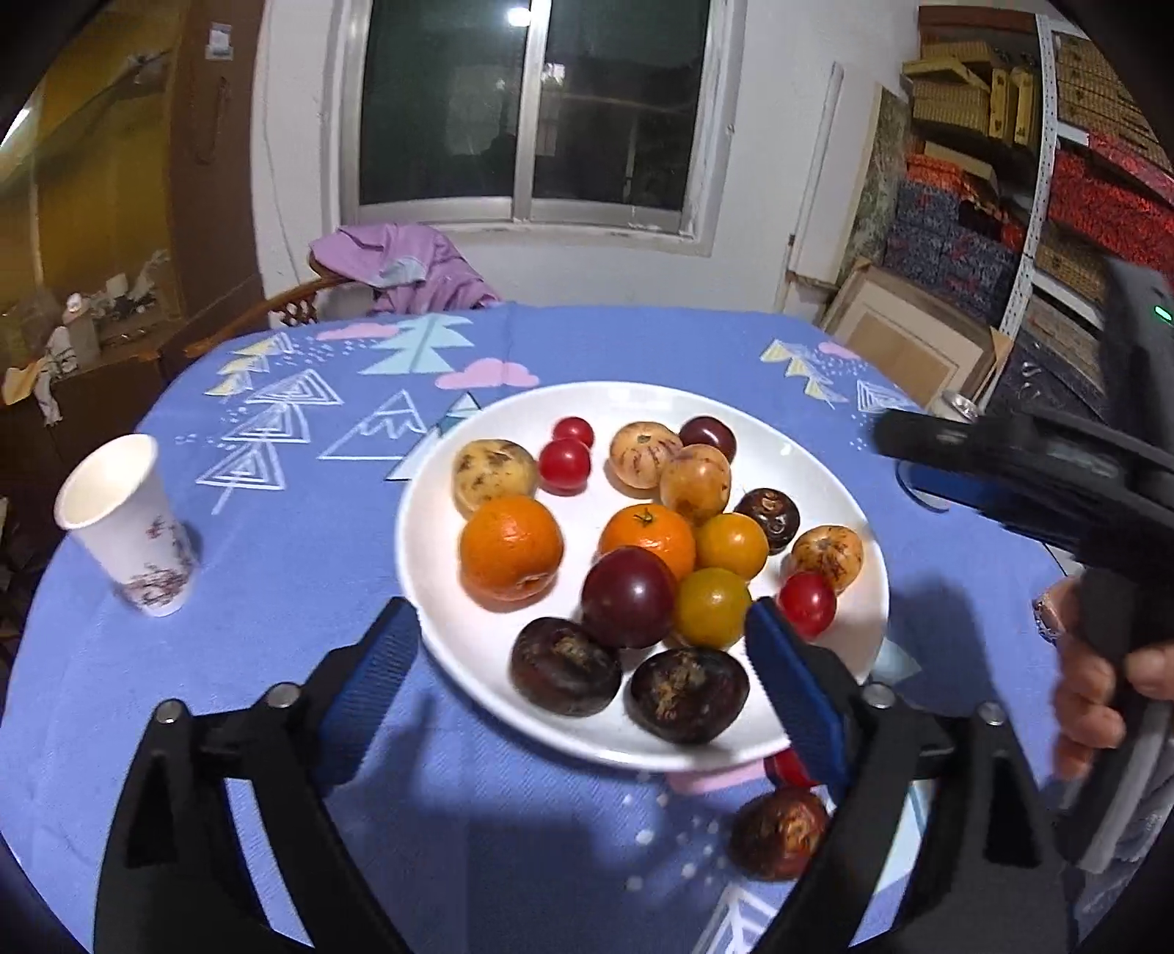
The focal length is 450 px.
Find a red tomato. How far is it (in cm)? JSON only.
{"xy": [805, 597], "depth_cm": 18.6}
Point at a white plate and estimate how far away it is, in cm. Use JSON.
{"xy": [470, 641], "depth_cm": 17.5}
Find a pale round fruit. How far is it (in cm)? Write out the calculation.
Position in the image: (486, 468)
Edge pixels: (453, 484), (533, 459)
Apparent size = sqrt((533 - 453)**2 + (484 - 459)**2) = 84 px
Physical size ~ 4.3 cm
Depth = focal length * physical size / apparent size = 450 * 4.3 / 84 = 23.0 cm
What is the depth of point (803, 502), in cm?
26.4
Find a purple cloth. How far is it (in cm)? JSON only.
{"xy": [417, 269], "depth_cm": 85.8}
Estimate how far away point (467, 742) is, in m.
0.157
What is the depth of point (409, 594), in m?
0.167
